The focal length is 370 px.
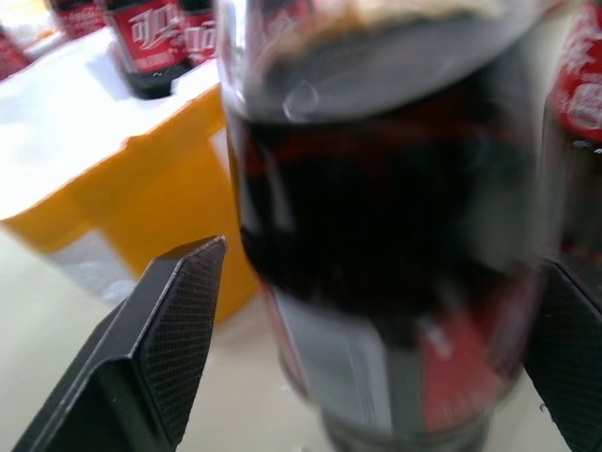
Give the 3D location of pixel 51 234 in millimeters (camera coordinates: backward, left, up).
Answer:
(-110, 74, -3)

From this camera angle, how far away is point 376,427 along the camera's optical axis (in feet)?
0.21

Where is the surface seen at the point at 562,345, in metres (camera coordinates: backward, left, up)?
(-0.066, -0.048, -0.021)

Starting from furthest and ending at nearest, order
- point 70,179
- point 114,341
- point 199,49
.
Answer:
point 199,49 → point 70,179 → point 114,341

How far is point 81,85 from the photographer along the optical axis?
225mm

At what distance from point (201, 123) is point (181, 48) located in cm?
11.8

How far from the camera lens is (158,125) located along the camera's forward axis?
0.390 feet

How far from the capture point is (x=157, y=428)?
0.06m

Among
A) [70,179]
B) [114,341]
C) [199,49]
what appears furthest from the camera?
[199,49]

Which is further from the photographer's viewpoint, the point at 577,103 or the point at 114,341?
the point at 577,103

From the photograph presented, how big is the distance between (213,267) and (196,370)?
26mm

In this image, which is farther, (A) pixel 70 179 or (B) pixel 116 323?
(A) pixel 70 179

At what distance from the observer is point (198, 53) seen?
0.17 metres

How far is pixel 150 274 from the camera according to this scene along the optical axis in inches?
2.77

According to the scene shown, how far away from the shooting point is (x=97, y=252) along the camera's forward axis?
0.401 ft

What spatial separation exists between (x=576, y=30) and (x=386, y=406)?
11.7cm

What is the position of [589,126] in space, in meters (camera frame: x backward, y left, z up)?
(-0.112, -0.090, 0.031)

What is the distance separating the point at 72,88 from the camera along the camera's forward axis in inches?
8.83

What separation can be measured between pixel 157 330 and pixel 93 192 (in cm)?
7.2

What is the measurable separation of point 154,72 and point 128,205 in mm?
131

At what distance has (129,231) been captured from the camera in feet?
0.41

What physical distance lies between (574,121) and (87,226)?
0.16 m

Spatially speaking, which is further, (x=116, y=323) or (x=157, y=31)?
(x=157, y=31)
